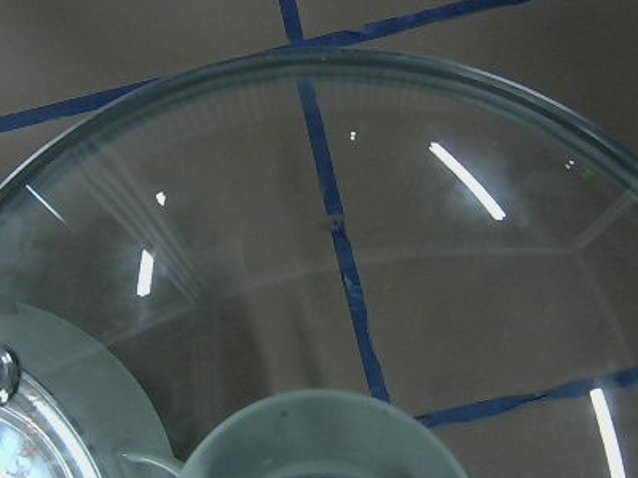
Operator: How far back from the lens is the spot at pixel <461, 400>?
A. 83 centimeters
B. 44 centimeters
Robot: B
Operator: Along the viewing direction, how far away is the spot at pixel <59, 66>?
A. 45 centimeters
B. 32 centimeters
Robot: A
Operator: I need the actual distance from the spot at pixel <48, 228> to the spot at pixel <485, 462>, not the on-screen one.
A. 32 centimeters
B. 53 centimeters
C. 146 centimeters
D. 88 centimeters
Robot: A
